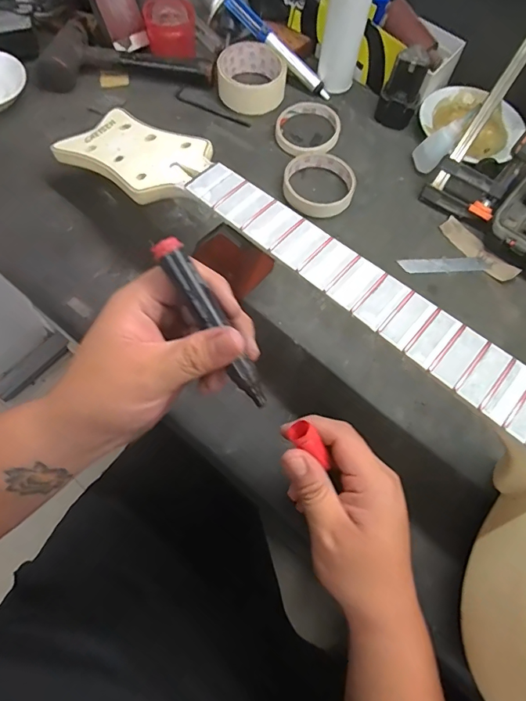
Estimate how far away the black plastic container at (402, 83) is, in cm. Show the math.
Edge pixels: (420, 48), (387, 127)
Physical size: about 10.8 cm
Size in the image = sqrt((420 - 387)^2 + (127 - 48)^2) = 86 px
Focal length: about 430 px
Depth = focal length * physical size / size in the image = 430 * 10.8 / 86 = 54.0 cm
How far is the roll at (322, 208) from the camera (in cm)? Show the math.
Edge pixels: (282, 184), (356, 184)
Physical size: about 8.8 cm
Size in the image = 356 - 282 = 74 px
Depth = focal length * physical size / size in the image = 430 * 8.8 / 74 = 51.1 cm
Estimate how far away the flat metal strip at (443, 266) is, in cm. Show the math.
Edge pixels: (399, 266), (491, 264)
Physical size: about 10.4 cm
Size in the image = sqrt((491 - 399)^2 + (266 - 264)^2) = 92 px
Depth = focal length * physical size / size in the image = 430 * 10.4 / 92 = 48.6 cm
